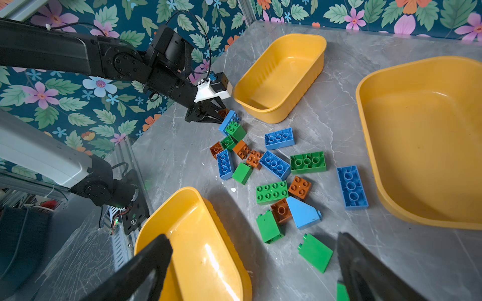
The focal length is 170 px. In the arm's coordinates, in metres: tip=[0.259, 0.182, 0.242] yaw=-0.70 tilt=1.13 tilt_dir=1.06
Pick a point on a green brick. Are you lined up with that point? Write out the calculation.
Green brick: pixel (315, 252)
Where the gripper would land if lowered vertically: (305, 262)
Gap right in the image ≈ 0.021 m
Gap up in the image ≈ 0.010 m
Image right, in the arm's axes = (cos(yaw), sin(yaw)) = (cos(-0.70), sin(-0.70)) = (0.765, -0.644)
Image up, in the arm's axes = (-sin(yaw), cos(yaw)) = (0.644, 0.765)
Move = gap right · image right + gap up · image up = 0.021 · (0.765, -0.644) + 0.010 · (0.644, 0.765) = (0.023, -0.006) m
New position = tip + move = (0.259, 0.182) + (0.023, -0.006) = (0.282, 0.176) m
Distance to move = √(0.023² + (-0.006)²) = 0.024 m
Lined up (within 0.02 m)? 0.024 ≥ 0.02, so no
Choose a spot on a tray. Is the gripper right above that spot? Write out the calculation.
Tray: pixel (419, 101)
Where the gripper would land if lowered vertically: (305, 262)
Gap right in the image ≈ 0.254 m
Gap up in the image ≈ 0.228 m
Image right, in the arm's axes = (cos(yaw), sin(yaw)) = (cos(-0.70), sin(-0.70)) = (0.765, -0.644)
Image up, in the arm's axes = (-sin(yaw), cos(yaw)) = (0.644, 0.765)
Move = gap right · image right + gap up · image up = 0.254 · (0.765, -0.644) + 0.228 · (0.644, 0.765) = (0.341, 0.011) m
New position = tip + move = (0.259, 0.182) + (0.341, 0.011) = (0.600, 0.193) m
Distance to move = √(0.341² + 0.011²) = 0.341 m
Lined up (within 0.02 m)? 0.341 ≥ 0.02, so no
